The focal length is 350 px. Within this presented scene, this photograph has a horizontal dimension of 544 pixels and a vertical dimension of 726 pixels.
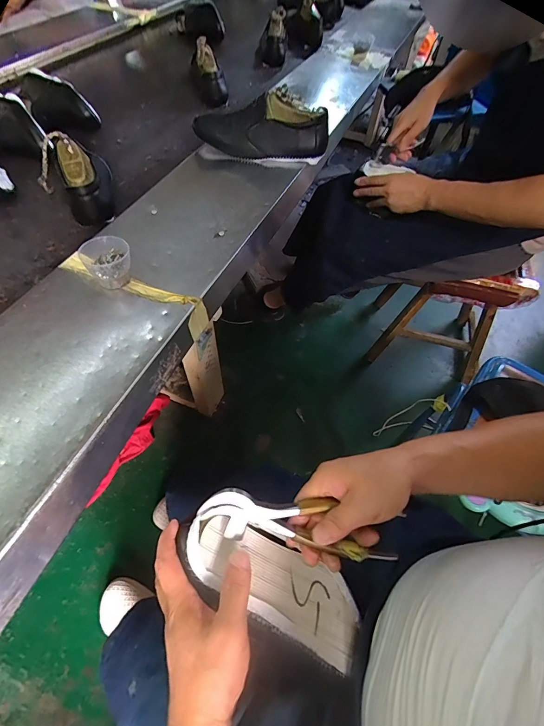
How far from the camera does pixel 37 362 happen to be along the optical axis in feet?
1.388

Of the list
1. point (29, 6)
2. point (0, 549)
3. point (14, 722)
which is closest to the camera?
point (0, 549)

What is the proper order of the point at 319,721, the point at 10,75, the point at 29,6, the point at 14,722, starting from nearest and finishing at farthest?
the point at 319,721
the point at 14,722
the point at 10,75
the point at 29,6

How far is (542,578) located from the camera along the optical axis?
11.07 inches

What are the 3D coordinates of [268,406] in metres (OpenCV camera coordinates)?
(-0.010, 0.146, 1.175)

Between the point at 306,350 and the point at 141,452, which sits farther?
the point at 306,350

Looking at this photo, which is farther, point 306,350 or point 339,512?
point 306,350

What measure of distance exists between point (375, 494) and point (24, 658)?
3.247 feet

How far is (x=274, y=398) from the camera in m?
1.199

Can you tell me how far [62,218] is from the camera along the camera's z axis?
648mm

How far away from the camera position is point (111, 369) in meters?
0.424

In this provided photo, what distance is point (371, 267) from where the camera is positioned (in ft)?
2.977

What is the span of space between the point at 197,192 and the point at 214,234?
141mm

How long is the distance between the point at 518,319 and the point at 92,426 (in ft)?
5.387

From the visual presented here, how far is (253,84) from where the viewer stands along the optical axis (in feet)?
3.395

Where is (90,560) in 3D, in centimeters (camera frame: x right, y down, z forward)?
(-47.1, 51.1, 90.7)

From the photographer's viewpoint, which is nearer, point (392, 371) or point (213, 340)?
point (213, 340)

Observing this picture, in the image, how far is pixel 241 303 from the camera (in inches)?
55.48

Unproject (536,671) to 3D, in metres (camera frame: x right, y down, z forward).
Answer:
(0.178, 0.208, 0.236)

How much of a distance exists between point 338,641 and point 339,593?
43 millimetres

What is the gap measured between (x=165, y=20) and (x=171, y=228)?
1296 mm

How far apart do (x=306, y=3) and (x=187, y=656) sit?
1796mm

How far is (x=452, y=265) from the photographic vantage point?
87.0 cm
